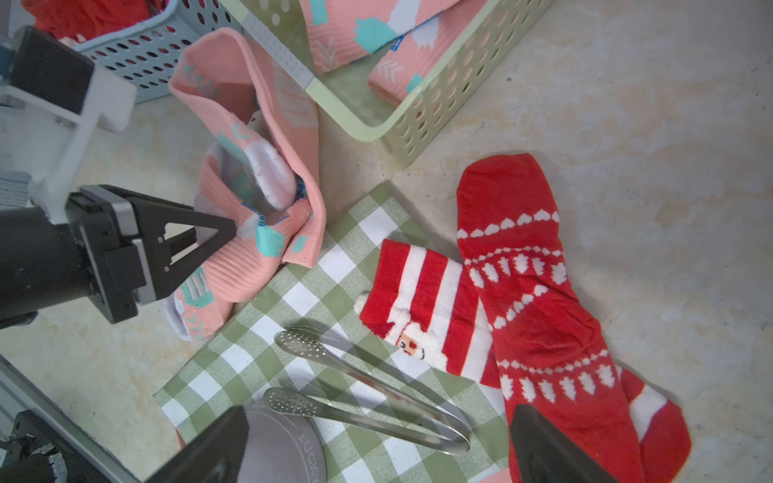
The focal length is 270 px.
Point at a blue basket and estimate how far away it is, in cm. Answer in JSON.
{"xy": [141, 51], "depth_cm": 26.7}
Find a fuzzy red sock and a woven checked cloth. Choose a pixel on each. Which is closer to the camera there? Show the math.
Fuzzy red sock: at (557, 366), depth ≈ 18.5 cm
Woven checked cloth: at (307, 299), depth ≈ 24.6 cm
Comparison: 18.5 < 24.6
Answer: fuzzy red sock
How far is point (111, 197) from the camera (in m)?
0.17
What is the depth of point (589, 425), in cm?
17.2
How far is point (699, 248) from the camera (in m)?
0.18
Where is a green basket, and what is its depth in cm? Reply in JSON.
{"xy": [404, 128], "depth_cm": 17.5}
